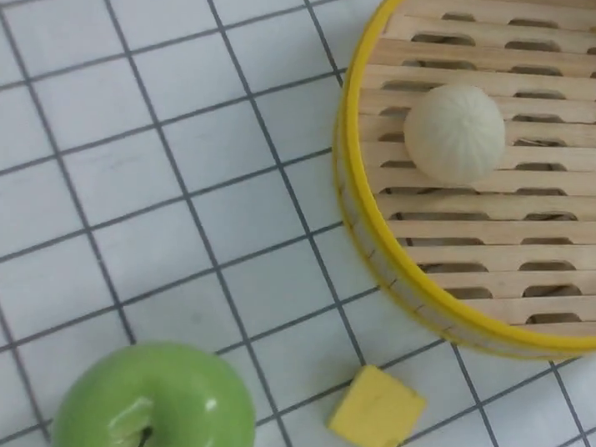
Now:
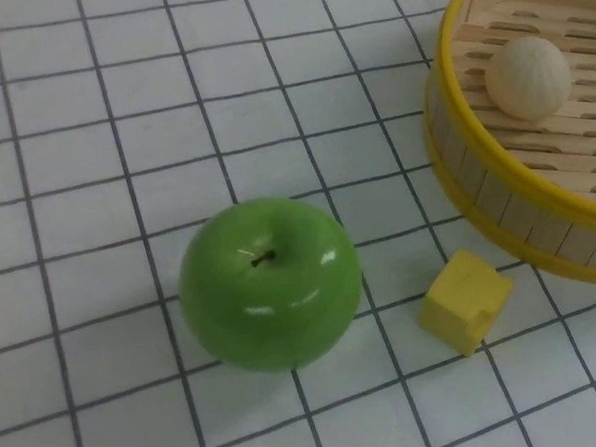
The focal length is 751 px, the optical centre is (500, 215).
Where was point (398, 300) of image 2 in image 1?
[303, 400]
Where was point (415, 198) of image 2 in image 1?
[323, 270]
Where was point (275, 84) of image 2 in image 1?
[148, 121]
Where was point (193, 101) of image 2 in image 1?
[49, 154]
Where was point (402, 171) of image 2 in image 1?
[307, 234]
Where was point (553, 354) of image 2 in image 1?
[469, 446]
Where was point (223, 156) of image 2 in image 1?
[93, 230]
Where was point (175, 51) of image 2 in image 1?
[18, 78]
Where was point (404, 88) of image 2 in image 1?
[309, 116]
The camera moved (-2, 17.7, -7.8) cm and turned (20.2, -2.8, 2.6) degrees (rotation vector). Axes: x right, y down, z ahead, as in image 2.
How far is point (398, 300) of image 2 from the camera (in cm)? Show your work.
Match in image 1: (303, 400)
Lens distortion: small
With the camera's turn undone = (303, 400) rotated by (-20.2, 2.8, -2.6) degrees = (328, 728)
Shift in y = 728 − 300 = 428 px
Pixels from centre = 728 − 215 = 513 px
Depth = (focal length × move down − pixels from centre × move ahead) ÷ shift = (751 × 17.7 − 513 × (-7.8)) ÷ 428 = (13292.7 − (-4001.4)) ÷ 428 = 17294.1 ÷ 428 = 40.4 cm
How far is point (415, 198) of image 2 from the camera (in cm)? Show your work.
Match in image 1: (323, 270)
Lens distortion: small
With the camera's turn undone = (323, 270) rotated by (-20.2, 2.8, -2.6) degrees = (356, 561)
Shift in y = 561 − 198 = 363 px
Pixels from centre = 561 − 215 = 346 px
Depth = (focal length × move down − pixels from centre × move ahead) ÷ shift = (751 × 17.7 − 346 × (-7.8)) ÷ 363 = (13292.7 − (-2698.8)) ÷ 363 = 15991.5 ÷ 363 = 44.1 cm
